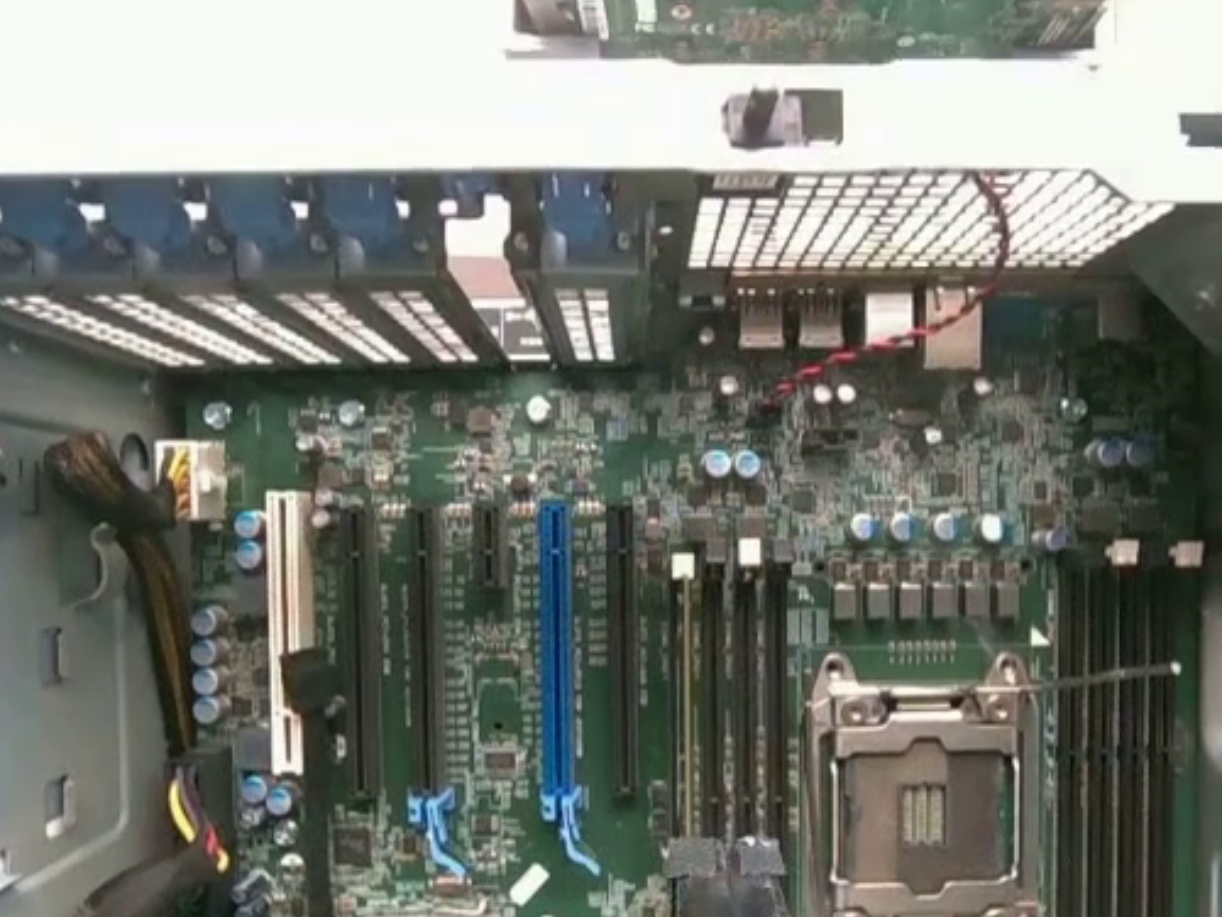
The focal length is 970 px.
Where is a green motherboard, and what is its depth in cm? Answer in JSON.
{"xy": [692, 15], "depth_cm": 27.1}
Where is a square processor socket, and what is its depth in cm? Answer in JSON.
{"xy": [937, 813], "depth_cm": 31.1}
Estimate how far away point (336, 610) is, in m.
0.306
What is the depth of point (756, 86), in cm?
15.3
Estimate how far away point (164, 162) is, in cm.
15.2
